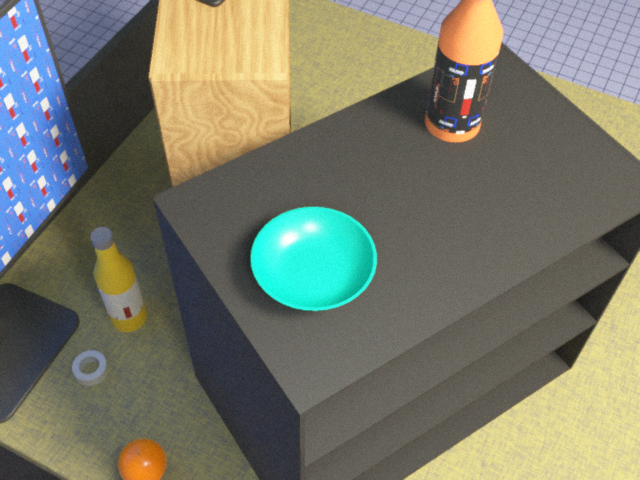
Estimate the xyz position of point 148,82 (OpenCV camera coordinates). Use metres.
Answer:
(-0.338, -0.310, 1.600)

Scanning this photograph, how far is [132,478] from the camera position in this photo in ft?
3.79

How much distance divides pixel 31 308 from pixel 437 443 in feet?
2.30

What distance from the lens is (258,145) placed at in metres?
1.07

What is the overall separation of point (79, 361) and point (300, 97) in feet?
2.33

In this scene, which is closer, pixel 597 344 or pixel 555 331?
pixel 555 331

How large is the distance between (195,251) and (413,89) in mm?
365

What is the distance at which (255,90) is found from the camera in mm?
989

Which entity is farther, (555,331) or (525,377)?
(525,377)

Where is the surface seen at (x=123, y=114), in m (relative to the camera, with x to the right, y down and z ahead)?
(-0.378, -0.241, 1.562)

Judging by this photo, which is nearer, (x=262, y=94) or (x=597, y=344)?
(x=262, y=94)

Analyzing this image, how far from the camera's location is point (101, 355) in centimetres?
130.3

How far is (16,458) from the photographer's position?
169.6 cm

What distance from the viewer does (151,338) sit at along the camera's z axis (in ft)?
4.41

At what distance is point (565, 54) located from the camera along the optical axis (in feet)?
9.50

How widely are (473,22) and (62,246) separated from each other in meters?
0.89

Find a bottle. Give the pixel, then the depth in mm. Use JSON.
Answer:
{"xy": [117, 283], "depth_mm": 1237}

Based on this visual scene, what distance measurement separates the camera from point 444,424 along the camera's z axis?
125.7cm
